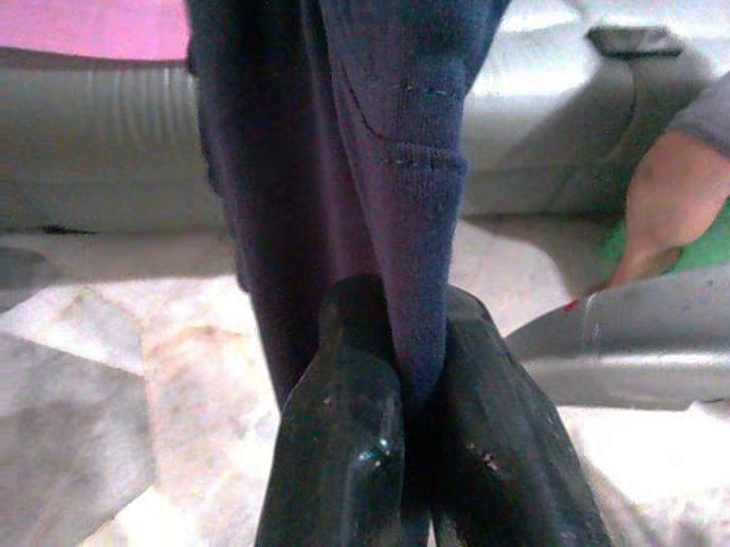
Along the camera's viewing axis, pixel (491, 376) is 0.060 m out.
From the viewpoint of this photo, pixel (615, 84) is 0.832 m away.
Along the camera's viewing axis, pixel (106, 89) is 0.650 m out.
